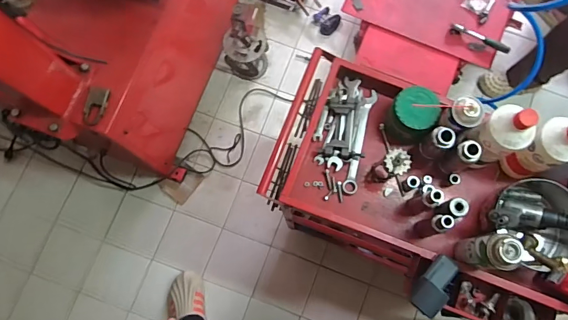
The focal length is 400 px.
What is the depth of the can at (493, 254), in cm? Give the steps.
Endpoints: (453, 248), (525, 253)
Actual size ≈ 14.1 cm
Size in pixels = sqrt((525 - 453)^2 + (253 - 248)^2) = 72 px
Distance = focal length * actual size / size in pixels = 400 * 14.1 / 72 = 78.3 cm
